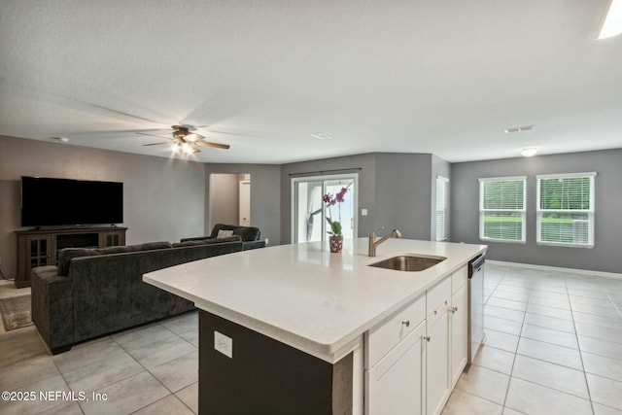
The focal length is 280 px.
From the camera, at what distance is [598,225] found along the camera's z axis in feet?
17.4

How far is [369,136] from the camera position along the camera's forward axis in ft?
14.3

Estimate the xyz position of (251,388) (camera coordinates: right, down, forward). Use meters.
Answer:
(-0.25, 0.75, 1.17)

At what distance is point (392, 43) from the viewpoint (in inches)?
72.7

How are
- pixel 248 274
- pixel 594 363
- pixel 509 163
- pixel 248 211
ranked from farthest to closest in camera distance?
pixel 248 211
pixel 509 163
pixel 594 363
pixel 248 274

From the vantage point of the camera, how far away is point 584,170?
5.40m

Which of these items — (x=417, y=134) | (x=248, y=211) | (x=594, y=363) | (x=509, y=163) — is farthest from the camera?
(x=248, y=211)

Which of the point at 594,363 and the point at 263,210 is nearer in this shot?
the point at 594,363

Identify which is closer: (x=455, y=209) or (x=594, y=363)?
(x=594, y=363)

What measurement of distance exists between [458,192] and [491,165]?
0.91m

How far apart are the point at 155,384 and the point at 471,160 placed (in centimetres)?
707

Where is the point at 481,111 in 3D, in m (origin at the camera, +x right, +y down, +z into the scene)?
(1.88, -1.06, 3.14)

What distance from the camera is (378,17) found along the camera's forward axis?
1601 millimetres

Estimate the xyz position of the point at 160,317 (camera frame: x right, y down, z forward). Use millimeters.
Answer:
(-1606, 1174, 3047)

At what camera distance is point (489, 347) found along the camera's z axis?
268cm

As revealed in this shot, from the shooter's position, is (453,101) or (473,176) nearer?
(453,101)

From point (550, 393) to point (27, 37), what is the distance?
167 inches

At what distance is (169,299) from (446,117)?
3778 millimetres

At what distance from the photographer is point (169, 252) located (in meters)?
3.08

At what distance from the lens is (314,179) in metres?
6.65

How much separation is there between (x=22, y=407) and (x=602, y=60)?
15.0 feet

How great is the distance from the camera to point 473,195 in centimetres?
667

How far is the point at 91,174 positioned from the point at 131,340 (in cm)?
404
